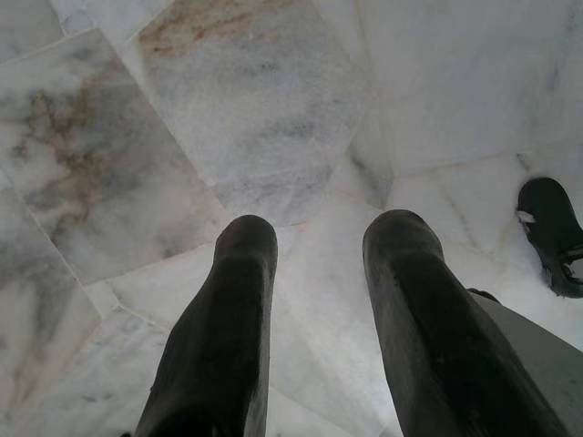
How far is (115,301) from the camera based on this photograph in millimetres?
649

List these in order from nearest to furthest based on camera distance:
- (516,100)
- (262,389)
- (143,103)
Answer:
(262,389), (516,100), (143,103)

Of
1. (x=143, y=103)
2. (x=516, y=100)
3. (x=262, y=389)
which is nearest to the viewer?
(x=262, y=389)

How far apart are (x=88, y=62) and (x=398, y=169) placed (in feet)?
1.764

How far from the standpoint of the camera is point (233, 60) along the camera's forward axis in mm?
578

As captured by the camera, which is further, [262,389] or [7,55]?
[7,55]

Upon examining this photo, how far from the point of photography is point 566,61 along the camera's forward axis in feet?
1.721

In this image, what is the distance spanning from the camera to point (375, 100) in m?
0.563

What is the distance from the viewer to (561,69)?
527mm

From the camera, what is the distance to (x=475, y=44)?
0.535 m

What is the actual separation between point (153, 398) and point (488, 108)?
60.9 cm

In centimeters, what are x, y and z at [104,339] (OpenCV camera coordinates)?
(-34.5, 22.0, 66.0)

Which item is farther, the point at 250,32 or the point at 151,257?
the point at 151,257

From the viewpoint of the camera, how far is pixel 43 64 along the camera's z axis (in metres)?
0.610

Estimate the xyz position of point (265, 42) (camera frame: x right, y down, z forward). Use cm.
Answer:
(-4.5, -27.6, 56.9)

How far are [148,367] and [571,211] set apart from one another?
0.743 m

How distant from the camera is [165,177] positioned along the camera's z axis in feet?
2.007

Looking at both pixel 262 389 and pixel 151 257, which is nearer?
pixel 262 389

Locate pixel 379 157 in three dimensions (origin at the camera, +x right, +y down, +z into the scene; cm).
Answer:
(13.3, -9.5, 57.3)

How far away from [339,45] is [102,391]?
734mm

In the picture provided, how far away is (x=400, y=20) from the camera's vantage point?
544 mm

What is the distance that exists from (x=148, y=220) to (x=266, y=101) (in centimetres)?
28.4

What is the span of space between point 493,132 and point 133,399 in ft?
2.514
